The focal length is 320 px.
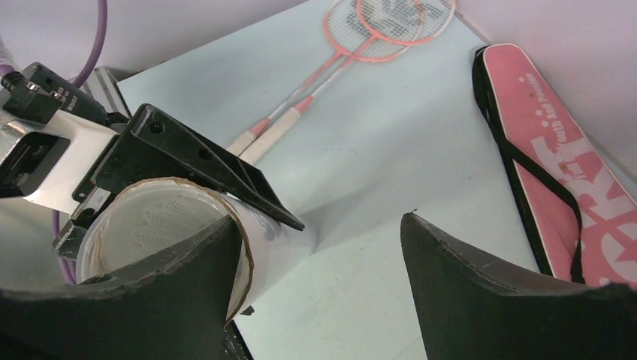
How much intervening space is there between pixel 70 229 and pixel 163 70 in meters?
0.548

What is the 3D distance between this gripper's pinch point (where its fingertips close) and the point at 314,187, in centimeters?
40.7

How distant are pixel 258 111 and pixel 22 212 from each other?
16.59 inches

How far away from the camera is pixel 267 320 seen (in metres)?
0.474

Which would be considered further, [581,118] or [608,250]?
[581,118]

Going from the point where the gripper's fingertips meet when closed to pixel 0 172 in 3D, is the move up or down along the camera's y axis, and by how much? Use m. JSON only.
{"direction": "up", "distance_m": 0.022}

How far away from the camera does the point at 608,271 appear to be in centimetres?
50.0

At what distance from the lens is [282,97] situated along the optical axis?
0.623m

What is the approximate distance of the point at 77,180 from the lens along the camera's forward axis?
19.9 cm

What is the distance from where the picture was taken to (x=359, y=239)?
0.523 metres

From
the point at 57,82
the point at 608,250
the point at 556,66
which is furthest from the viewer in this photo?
the point at 556,66

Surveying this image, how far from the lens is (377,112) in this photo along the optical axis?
2.022 feet

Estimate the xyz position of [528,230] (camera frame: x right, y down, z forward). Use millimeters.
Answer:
(342, 83, 530)

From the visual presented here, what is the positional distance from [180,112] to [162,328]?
59.8 centimetres

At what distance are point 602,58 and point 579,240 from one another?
1.028 feet

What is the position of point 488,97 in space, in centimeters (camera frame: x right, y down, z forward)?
(32.3, -16.1, 62.0)

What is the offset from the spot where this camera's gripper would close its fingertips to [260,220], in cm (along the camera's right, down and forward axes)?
(-3.1, 0.3, 2.1)

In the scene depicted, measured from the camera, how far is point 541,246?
51.3cm

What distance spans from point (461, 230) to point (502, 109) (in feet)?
0.832

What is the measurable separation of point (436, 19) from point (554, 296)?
0.782m

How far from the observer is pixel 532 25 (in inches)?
24.25

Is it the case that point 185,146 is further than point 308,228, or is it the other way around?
point 308,228

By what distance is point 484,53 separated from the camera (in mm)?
651

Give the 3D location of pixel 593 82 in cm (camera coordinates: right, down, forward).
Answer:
(48.9, -17.7, 57.5)

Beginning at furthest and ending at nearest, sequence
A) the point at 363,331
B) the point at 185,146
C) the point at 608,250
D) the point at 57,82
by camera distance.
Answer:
1. the point at 608,250
2. the point at 363,331
3. the point at 57,82
4. the point at 185,146

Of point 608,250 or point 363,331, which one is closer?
point 363,331

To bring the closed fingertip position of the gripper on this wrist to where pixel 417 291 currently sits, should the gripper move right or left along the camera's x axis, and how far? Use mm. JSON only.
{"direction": "right", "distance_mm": 37}
